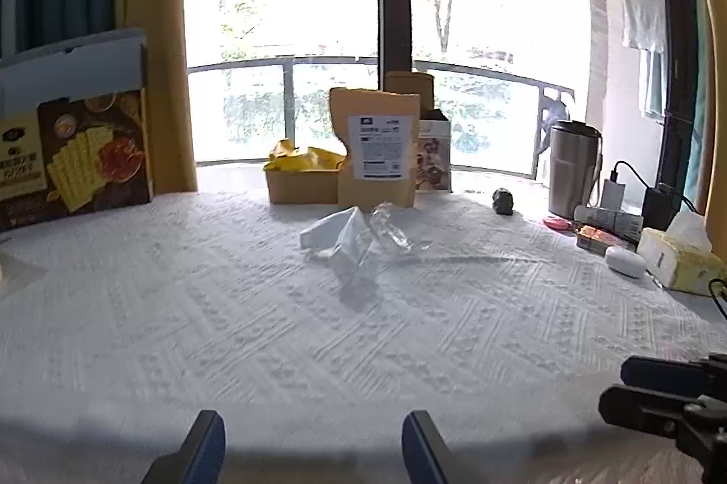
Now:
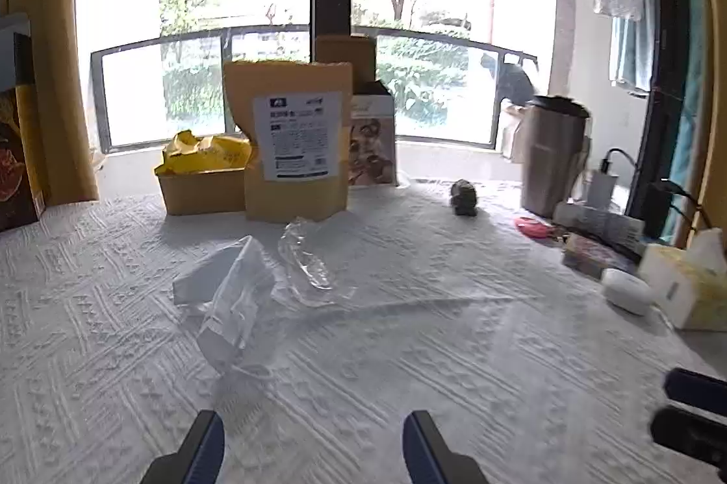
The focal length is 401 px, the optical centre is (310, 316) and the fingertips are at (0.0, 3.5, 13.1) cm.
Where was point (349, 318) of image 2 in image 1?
[424, 263]
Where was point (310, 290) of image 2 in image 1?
[395, 247]
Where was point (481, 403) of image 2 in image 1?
[514, 307]
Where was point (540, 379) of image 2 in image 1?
[556, 300]
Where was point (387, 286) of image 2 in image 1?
[448, 249]
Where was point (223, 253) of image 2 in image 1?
[336, 216]
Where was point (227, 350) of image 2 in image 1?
[350, 266]
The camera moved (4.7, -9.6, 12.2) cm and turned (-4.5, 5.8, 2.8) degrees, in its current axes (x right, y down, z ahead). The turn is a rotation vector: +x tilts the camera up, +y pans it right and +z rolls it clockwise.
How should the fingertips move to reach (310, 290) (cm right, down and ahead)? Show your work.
Match in image 1: (395, 247)
Lens distortion: small
Corrected for the turn = (395, 247) rotated by (4.5, -5.8, -2.8) degrees = (350, 212)
Disparity in y = 212 − 290 = -78 px
Pixels from centre = 212 − 316 = -104 px
Depth = (focal length × move down − pixels from centre × move ahead) ÷ disparity = (401 × (-9.6) − (-104) × 12.2) ÷ (-78) = (-3849.6 − (-1268.8)) ÷ (-78) = -2580.8 ÷ (-78) = 33.1 cm
Right of the camera = (x − centre x) × depth ÷ focal length = (310 − 310) × 33.1 ÷ 401 = 0.0 cm
Down from the camera = (y − centre y) × depth ÷ focal length = (290 − 316) × 33.1 ÷ 401 = -2.1 cm
Offset = (right, down, depth) − fingertips = (0.0, -2.1, 33.1) − (0.0, 3.5, 13.1) = (0.0, -5.6, 20.0) cm
If I closed now, would that point be between the fingertips? no
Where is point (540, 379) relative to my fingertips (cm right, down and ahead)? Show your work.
Match in image 1: (556, 300)
Lens distortion: too large to triangulate
Estimated depth ≈ 23.6 cm
Right of the camera ≈ 15.5 cm
Down from the camera ≈ 4.3 cm
Offset = (right, down, depth) − fingertips = (15.5, 4.3, 23.6) − (0.0, 3.5, 13.1) = (15.5, 0.8, 10.5) cm
If I closed now, would that point be between the fingertips? no
